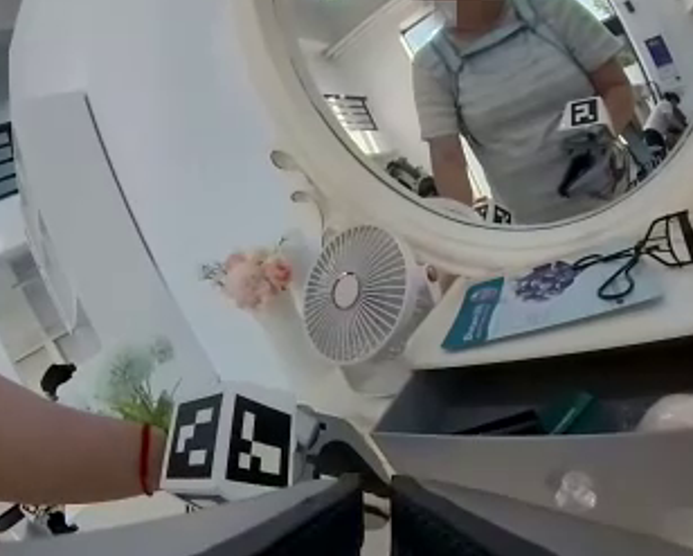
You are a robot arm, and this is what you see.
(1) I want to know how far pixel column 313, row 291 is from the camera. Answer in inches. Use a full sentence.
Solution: The distance between the lens and pixel column 313, row 291 is 15.4 inches.
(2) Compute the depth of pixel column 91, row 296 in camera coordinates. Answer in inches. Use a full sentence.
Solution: The image puts pixel column 91, row 296 at a depth of 33.8 inches.
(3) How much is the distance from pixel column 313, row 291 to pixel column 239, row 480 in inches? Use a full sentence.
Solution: The estimated distance from pixel column 239, row 480 to pixel column 313, row 291 is 9.5 inches.
